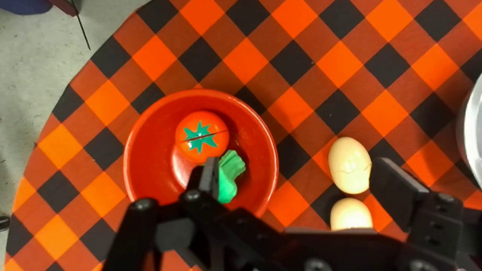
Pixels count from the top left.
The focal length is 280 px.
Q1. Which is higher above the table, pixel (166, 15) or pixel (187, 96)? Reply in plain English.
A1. Of pixel (166, 15) and pixel (187, 96), pixel (187, 96) is higher.

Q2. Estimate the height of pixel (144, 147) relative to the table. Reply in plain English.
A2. Relative to the table, the height of pixel (144, 147) is 36 millimeters.

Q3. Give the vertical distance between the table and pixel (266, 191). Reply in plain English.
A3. Measured up from the table, pixel (266, 191) is at 49 millimeters.

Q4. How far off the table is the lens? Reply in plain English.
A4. The camera is 335 millimeters above the table.

